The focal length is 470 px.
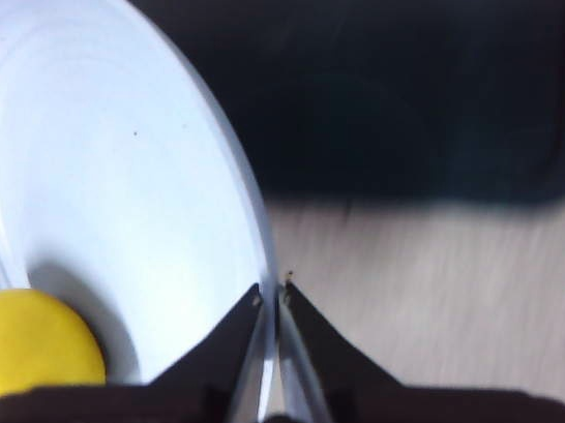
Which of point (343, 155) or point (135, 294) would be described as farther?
point (343, 155)

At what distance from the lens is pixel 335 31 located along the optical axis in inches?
8.37

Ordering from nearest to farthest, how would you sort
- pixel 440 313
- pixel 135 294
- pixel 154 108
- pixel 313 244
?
pixel 154 108 < pixel 135 294 < pixel 440 313 < pixel 313 244

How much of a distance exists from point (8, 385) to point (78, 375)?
1.01 inches

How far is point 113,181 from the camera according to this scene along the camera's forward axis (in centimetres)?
17.6

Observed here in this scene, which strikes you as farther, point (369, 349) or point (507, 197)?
point (369, 349)

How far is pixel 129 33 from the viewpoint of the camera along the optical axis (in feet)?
0.466

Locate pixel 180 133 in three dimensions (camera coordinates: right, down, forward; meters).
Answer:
(-0.033, -0.025, 0.148)

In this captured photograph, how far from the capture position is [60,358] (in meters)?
0.196

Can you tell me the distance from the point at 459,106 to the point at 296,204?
89 millimetres

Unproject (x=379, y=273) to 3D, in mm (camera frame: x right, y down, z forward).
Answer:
(46, 30, 224)

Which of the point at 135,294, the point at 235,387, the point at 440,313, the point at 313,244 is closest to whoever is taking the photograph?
the point at 235,387

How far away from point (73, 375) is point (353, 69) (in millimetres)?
179

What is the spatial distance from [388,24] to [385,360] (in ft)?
0.508

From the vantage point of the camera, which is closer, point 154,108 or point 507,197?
point 154,108

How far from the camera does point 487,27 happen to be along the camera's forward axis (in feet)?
0.609

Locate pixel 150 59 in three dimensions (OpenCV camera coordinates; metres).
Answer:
(-0.040, -0.047, 0.142)

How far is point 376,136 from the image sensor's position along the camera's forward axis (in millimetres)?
211

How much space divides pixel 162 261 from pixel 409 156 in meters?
0.113

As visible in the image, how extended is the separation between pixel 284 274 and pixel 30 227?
0.124 metres

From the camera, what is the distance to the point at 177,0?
251 millimetres

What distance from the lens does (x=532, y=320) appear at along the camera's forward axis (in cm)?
19.6

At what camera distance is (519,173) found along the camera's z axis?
186 mm
